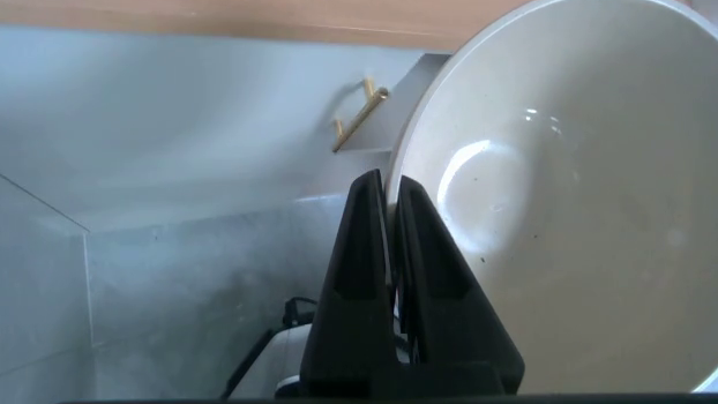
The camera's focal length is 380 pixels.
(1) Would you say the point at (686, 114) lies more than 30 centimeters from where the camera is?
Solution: nope
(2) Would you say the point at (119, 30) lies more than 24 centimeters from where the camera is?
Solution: nope
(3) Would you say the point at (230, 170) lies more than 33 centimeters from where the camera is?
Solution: yep
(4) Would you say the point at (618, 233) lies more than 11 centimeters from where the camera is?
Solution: yep
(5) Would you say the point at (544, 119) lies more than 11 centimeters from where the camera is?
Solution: yep
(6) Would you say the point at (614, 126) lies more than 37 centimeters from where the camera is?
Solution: nope
